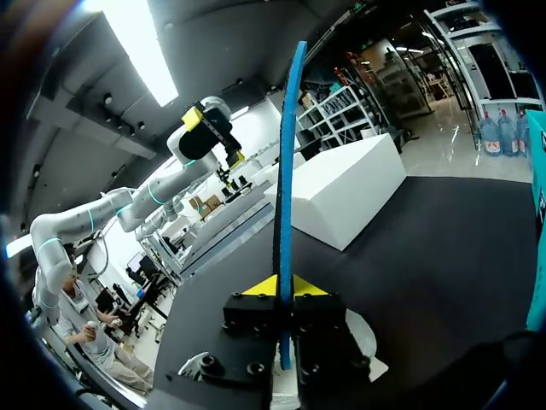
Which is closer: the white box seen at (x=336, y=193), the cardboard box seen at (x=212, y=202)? the white box
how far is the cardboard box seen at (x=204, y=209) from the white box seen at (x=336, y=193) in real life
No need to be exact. 426 centimetres
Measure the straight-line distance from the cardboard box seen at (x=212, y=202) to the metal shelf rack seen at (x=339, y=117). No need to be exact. 367 centimetres
